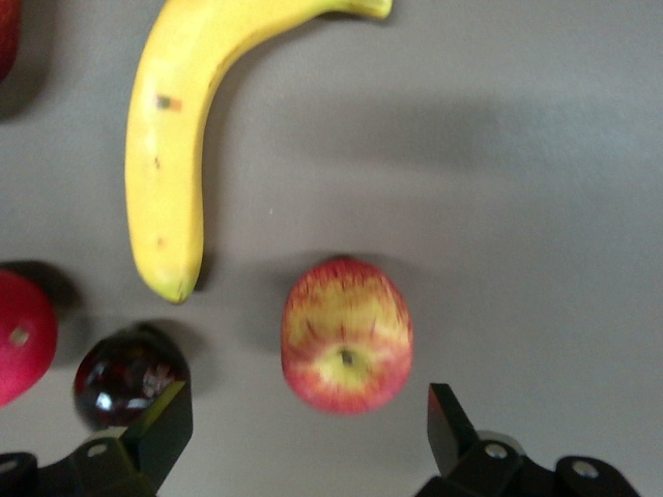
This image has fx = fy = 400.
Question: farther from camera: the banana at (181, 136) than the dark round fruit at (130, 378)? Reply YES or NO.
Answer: NO

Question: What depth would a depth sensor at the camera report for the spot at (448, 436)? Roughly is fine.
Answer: about 12 cm

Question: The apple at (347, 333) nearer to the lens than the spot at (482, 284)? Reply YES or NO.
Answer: YES

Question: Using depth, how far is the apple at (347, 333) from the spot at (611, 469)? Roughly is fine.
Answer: about 11 cm

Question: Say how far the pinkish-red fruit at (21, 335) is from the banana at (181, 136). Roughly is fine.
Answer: about 13 cm

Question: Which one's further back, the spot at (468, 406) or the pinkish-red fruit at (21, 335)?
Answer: the spot at (468, 406)

